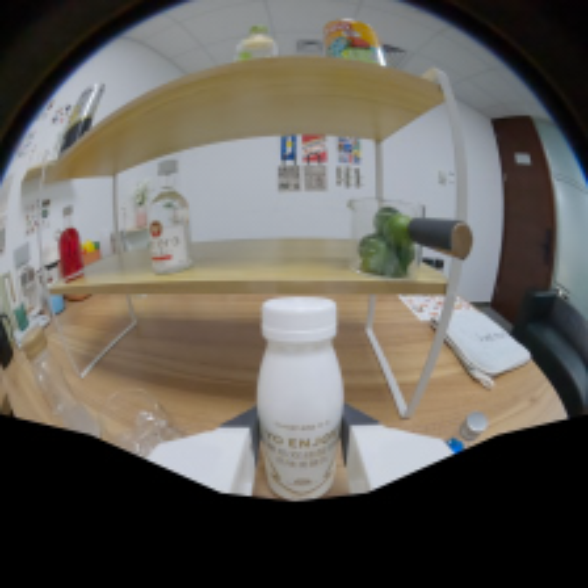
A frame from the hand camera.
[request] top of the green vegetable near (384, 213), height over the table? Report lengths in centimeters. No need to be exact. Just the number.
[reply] 21
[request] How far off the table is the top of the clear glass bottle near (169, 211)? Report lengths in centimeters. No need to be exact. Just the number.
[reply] 25
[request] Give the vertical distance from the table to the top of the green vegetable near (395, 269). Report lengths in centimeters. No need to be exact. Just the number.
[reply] 18
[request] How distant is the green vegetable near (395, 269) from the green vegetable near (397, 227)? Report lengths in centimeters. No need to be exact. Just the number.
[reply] 3
